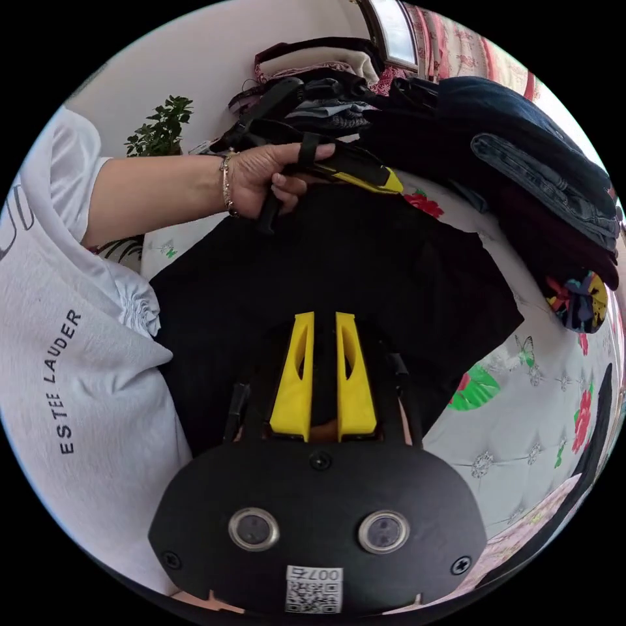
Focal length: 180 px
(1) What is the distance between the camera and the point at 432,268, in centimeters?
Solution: Maybe 20 cm.
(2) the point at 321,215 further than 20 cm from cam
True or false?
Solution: True
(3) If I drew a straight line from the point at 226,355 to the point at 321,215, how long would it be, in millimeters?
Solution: 257 mm or so.
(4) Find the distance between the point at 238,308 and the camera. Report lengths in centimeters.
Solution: 24 cm, roughly.
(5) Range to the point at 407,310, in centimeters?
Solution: It's roughly 19 cm from the lens.
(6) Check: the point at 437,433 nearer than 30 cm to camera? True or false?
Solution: True
